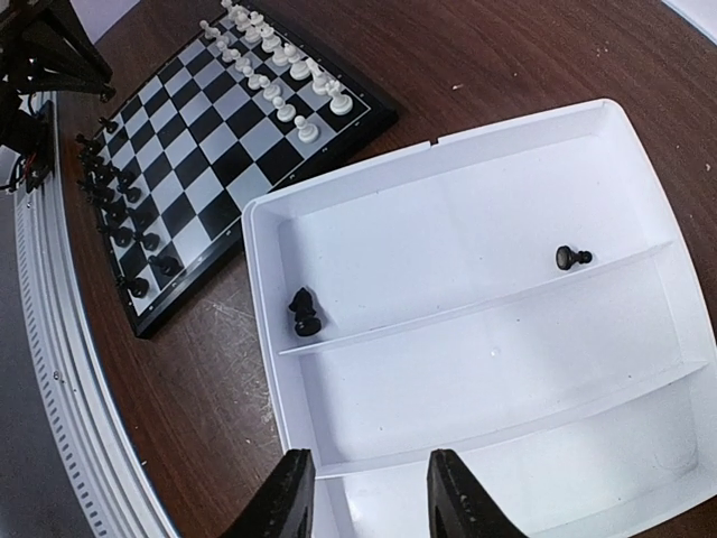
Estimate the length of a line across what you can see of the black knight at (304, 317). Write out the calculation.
True size ≈ 3.1 cm
Opposite edges: (296, 293), (311, 335)
Apparent size = √((311 - 296)² + (335 - 293)²) = 45 px
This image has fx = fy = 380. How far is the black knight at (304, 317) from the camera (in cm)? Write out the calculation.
Depth = focal length · true size / apparent size = 380 · 3.1 / 45 = 26.2 cm
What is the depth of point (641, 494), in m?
0.172
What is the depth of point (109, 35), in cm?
48.1
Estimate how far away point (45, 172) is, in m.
0.407
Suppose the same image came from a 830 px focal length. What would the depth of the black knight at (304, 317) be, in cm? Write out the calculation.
Depth = focal length · true size / apparent size = 830 · 3.1 / 45 = 57.2 cm
